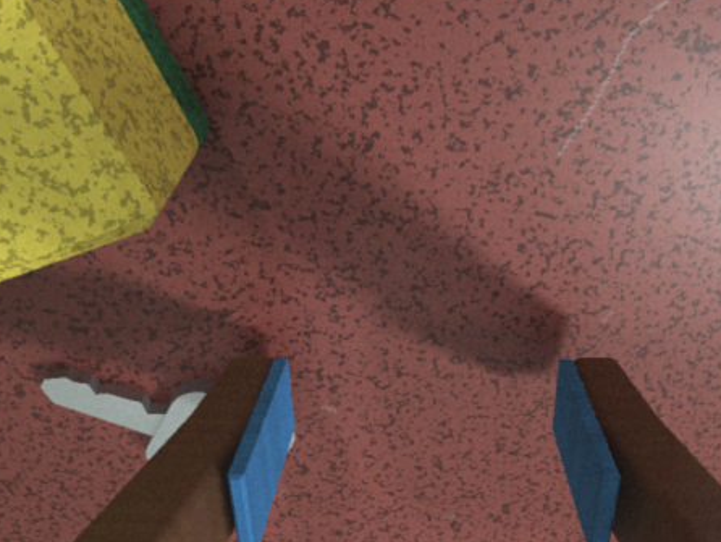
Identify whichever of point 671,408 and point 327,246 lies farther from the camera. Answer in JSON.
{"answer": "point 671,408"}
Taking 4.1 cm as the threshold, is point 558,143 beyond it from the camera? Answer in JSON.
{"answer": true}
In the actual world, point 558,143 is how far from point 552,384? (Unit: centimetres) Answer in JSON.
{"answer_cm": 5.1}
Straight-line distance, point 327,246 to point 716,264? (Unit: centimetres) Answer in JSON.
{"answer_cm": 6.8}
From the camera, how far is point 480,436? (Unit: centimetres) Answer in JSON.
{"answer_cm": 12.7}
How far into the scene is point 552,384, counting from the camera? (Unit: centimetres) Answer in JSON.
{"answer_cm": 11.9}
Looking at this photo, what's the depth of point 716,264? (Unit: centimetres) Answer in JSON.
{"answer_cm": 10.3}
